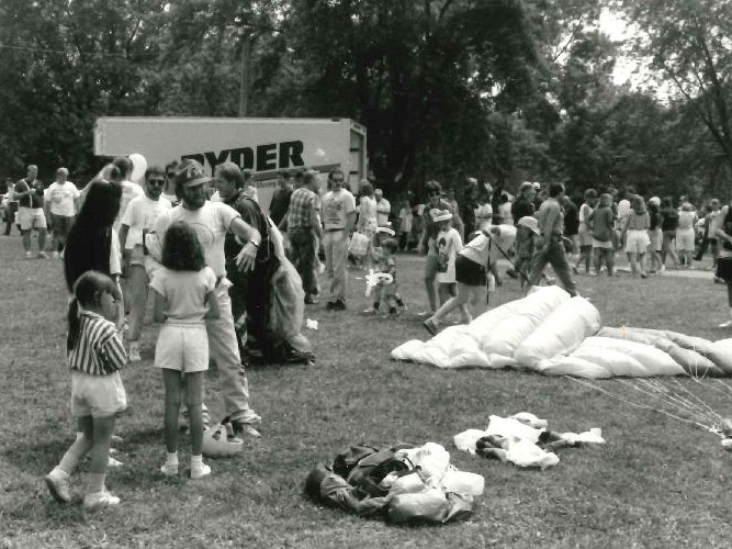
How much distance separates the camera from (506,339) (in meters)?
9.07

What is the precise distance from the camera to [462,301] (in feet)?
35.4

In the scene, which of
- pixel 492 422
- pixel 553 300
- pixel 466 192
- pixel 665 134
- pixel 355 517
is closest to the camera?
pixel 355 517

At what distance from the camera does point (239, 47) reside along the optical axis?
31967 mm

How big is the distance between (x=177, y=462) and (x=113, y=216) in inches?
64.0

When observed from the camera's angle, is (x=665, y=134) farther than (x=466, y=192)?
Yes

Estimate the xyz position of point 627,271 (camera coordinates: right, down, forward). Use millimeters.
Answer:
(6126, -64, 21658)

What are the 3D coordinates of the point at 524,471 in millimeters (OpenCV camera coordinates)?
(990, 1234, 5791)

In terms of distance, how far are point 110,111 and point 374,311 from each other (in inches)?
1532

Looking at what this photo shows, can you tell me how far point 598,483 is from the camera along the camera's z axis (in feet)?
18.3

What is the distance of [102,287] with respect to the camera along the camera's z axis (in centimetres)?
510

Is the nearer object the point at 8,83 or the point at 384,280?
the point at 384,280

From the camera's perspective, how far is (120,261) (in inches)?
305

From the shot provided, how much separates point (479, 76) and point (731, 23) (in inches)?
566

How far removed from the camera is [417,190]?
3473 cm

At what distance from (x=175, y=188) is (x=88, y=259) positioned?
36.8 inches

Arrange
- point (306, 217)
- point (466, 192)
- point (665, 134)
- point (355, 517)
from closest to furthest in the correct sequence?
point (355, 517) → point (306, 217) → point (466, 192) → point (665, 134)

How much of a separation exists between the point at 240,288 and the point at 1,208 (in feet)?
109

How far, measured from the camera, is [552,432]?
6.49 m

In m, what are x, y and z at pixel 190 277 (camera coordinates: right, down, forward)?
(-1.05, 0.02, 5.55)

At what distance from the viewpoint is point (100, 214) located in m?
5.86

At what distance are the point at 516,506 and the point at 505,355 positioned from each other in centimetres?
393
